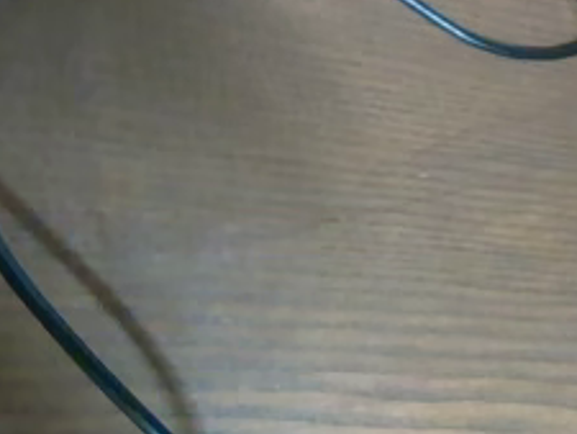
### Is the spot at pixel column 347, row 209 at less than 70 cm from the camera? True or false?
true

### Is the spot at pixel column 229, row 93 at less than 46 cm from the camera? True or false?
true

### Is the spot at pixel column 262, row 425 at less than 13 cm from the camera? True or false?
false

